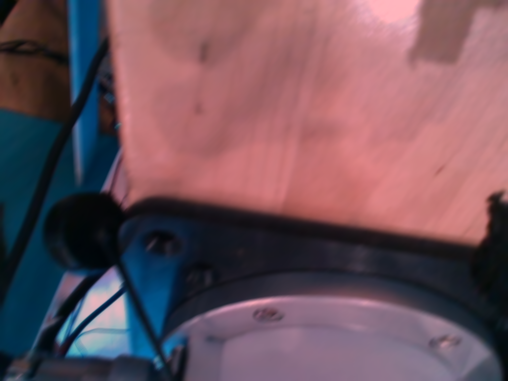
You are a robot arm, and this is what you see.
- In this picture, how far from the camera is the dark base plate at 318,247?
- 13.7 cm
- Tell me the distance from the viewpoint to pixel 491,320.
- 15.2 cm
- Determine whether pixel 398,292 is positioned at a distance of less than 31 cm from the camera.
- yes
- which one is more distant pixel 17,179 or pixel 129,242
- pixel 17,179
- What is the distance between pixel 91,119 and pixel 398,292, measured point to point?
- 107.2 cm
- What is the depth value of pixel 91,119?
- 111.2 cm
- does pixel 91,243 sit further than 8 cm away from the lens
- yes
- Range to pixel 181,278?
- 15.5 cm
